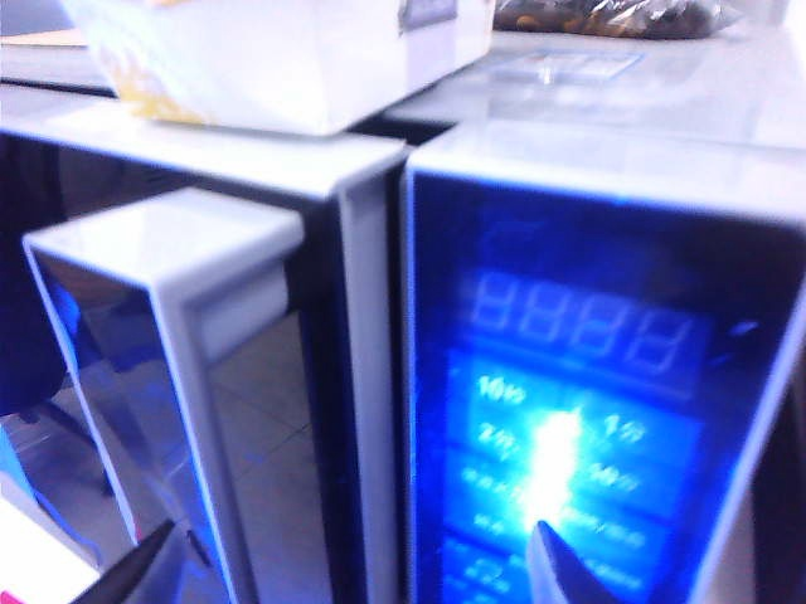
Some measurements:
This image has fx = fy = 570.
the door handle at (165,379) vertical displacement from TCP boresight, wrist camera - up: 1.7 centimeters
gripper advance to level with the door handle at (165,379) - 1.5 centimeters
the door handle at (165,379) side relative to gripper (left/right) - left
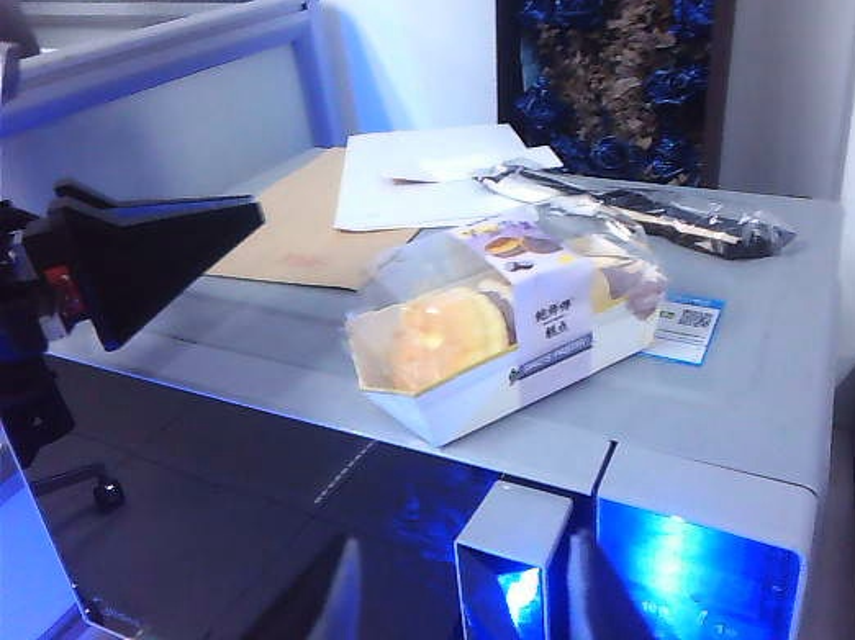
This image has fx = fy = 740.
gripper advance to level with the dark flat packet at (655,213) - 36.6 centimeters
the dark flat packet at (655,213) side relative to gripper (left/right) - right
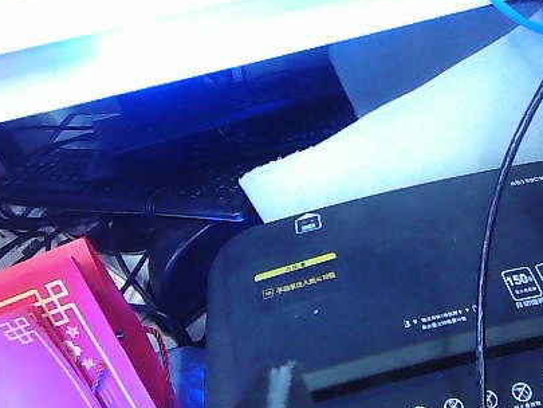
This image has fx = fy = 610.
gripper advance to level with the black shredder at (435,320) - 23.4 centimeters
the black shredder at (435,320) side relative to gripper (left/right) - right
